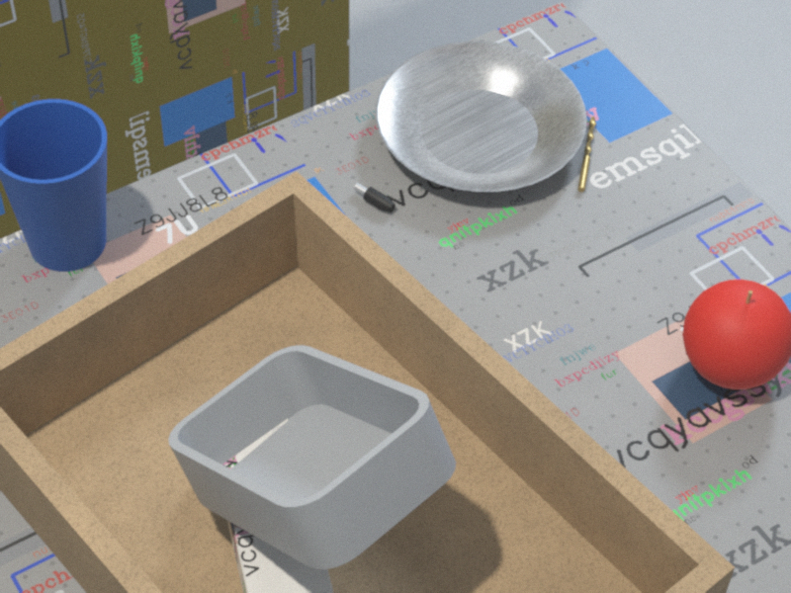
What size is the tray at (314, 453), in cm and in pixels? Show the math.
Real size ≈ 12.7 cm
Edge pixels: (227, 519), (406, 385)
Size in pixels = √((406 − 227)² + (519 − 385)²) = 224 px
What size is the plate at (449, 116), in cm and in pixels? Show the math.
Real size ≈ 14.8 cm
Edge pixels: (376, 116), (585, 116)
Size in pixels = 585 − 376 = 209 px
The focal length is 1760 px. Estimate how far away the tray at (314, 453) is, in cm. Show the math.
Distance = focal length × real size / size in pixels = 1760 × 12.7 / 224 = 99.8 cm
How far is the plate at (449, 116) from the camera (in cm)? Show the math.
Distance = focal length × real size / size in pixels = 1760 × 14.8 / 209 = 124.6 cm
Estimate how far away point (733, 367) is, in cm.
108.1
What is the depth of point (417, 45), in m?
2.355
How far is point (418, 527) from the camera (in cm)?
104.9
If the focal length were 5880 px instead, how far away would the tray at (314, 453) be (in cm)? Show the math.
Distance = focal length × real size / size in pixels = 5880 × 12.7 / 224 = 333.4 cm
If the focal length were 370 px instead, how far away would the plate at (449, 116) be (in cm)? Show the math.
Distance = focal length × real size / size in pixels = 370 × 14.8 / 209 = 26.2 cm
